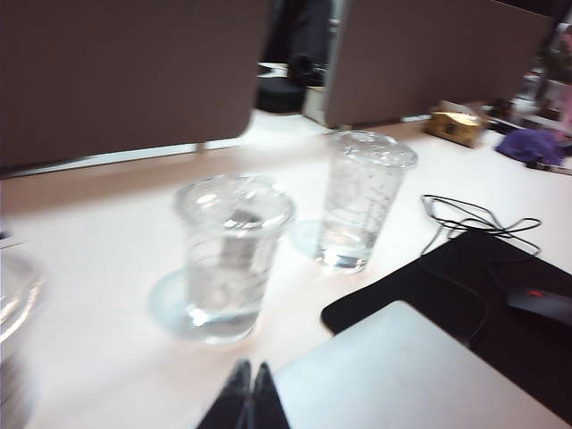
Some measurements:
1. Estimate depth: the spot at 400,109. (Unit: cm) Leave out the unit.
109.8
2. Estimate depth: the coffee cup @ 234,256. (Unit: cm) Leave out the unit.
30.7
3. Estimate depth: the spot at 113,248. (Unit: cm) Leave out the unit.
44.8
4. Estimate depth: the spot at 127,329. (Unit: cm) Leave out the unit.
35.3
5. Estimate depth: the spot at 137,293. (Unit: cm) Leave out the unit.
39.3
